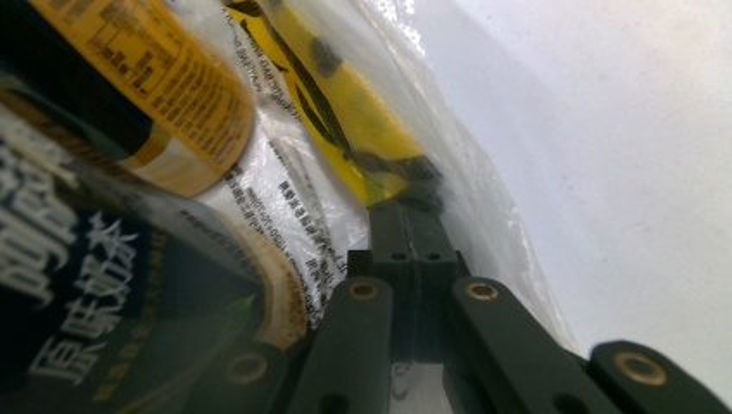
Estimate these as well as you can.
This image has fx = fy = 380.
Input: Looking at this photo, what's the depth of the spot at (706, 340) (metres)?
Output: 0.093 m.
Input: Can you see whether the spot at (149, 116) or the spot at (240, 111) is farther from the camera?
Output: The spot at (240, 111).
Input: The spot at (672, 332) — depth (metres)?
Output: 0.095 m.
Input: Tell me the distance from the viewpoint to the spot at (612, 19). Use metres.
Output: 0.132 m.
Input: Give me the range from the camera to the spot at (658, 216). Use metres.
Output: 0.105 m.
